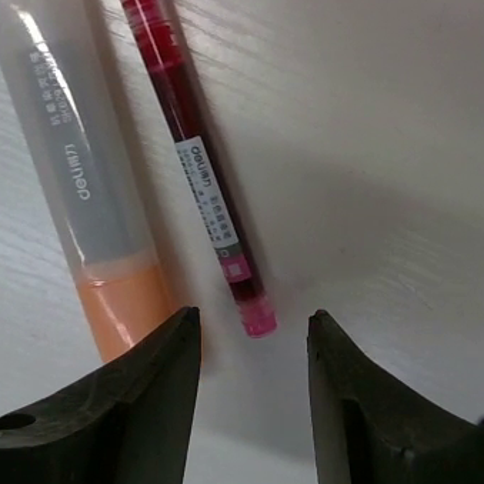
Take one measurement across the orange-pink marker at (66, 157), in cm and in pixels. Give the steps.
Physical span ~ 2.3 cm
Endpoints: (35, 168), (122, 139)
Span in pixels = sqrt((122 - 35)**2 + (168 - 139)**2) = 92 px
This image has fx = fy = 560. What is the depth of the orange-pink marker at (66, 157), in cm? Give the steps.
Depth = focal length * physical span / span in pixels = 560 * 2.3 / 92 = 14.0 cm
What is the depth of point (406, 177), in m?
0.149
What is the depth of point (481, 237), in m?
0.154
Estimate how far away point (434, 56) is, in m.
0.138
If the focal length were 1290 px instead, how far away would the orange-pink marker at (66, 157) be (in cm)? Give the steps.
Depth = focal length * physical span / span in pixels = 1290 * 2.3 / 92 = 32.2 cm
